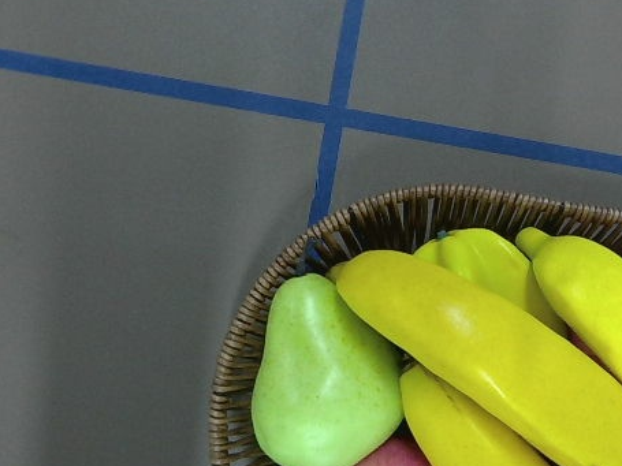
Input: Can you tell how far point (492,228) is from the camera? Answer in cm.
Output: roughly 30.2 cm
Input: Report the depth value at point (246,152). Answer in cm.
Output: roughly 33.6 cm
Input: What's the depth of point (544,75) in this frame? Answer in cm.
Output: roughly 33.4 cm
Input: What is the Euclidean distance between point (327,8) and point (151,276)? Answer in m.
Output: roughly 0.168 m
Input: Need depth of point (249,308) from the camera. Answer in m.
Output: roughly 0.295 m
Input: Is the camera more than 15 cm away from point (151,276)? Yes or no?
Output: yes
